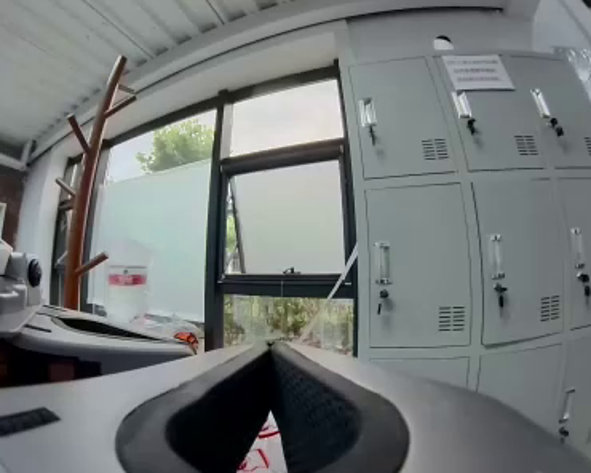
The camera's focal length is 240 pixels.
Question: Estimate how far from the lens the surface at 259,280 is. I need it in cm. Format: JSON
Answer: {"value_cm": 144.0}

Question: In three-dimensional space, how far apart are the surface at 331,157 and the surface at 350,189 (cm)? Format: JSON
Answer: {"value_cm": 25.5}

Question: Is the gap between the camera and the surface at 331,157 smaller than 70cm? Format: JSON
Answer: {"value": false}

